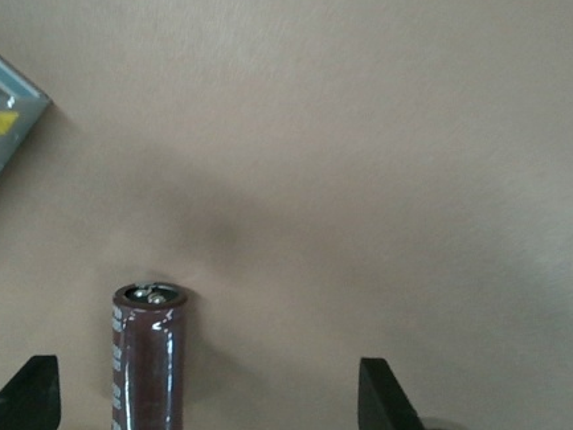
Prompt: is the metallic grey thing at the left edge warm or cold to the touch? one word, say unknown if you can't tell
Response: Unknown

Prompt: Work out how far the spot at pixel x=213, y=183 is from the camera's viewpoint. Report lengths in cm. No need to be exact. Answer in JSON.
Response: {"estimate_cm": 21}

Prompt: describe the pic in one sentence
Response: A brown cylindrical capacitor sits between two dark gripper fingers over a plain tan surface, with the corner of a grey object with a yellow patch at the left edge.

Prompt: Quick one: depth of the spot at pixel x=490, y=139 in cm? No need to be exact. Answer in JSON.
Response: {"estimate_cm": 20}

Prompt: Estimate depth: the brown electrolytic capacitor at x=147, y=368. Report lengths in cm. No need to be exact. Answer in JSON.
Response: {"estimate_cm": 20}

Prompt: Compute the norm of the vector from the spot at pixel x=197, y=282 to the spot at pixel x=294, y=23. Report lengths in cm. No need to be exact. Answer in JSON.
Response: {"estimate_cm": 11}

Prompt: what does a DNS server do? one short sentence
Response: It translates domain names into IP addresses.

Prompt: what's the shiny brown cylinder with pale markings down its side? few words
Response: An electrolytic capacitor

